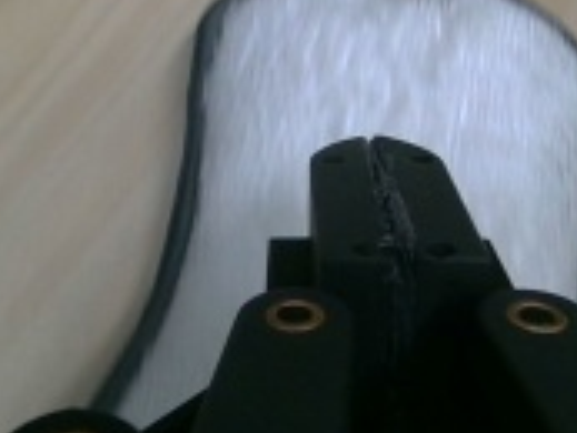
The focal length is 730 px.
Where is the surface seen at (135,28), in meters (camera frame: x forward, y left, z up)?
(0.178, 0.038, 0.047)

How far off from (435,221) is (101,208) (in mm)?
94

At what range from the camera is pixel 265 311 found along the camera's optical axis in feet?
0.239

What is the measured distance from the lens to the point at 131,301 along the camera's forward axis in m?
0.153

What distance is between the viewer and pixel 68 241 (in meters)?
0.157

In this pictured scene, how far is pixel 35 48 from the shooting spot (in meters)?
0.174

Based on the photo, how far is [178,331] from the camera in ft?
0.469

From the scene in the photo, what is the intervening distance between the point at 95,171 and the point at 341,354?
110mm

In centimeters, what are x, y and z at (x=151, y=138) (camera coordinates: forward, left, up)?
(16.7, 3.1, 1.8)

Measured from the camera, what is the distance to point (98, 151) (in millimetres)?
165

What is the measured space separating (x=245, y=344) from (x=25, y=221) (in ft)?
0.344

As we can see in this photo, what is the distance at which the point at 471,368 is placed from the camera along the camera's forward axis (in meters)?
0.076

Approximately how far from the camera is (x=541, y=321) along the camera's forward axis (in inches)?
2.86

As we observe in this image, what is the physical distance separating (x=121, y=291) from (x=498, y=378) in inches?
4.02

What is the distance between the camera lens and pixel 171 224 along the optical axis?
0.517 feet

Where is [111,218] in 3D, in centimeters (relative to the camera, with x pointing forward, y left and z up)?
(16.0, 3.8, 0.0)

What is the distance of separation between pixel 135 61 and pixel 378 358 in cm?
11.7
